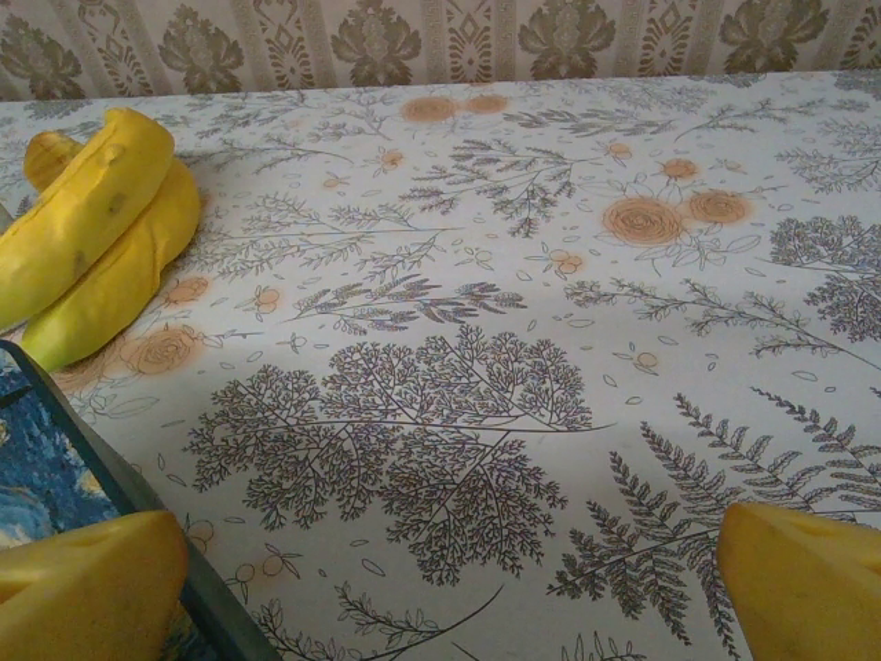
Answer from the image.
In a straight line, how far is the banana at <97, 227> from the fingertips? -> About 219 mm.
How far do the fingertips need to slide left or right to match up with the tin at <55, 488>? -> 84 mm left.
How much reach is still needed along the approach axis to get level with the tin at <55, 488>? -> About 20 mm.
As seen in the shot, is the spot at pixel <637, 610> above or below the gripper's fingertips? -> Below.
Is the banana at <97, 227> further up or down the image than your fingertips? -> Up.
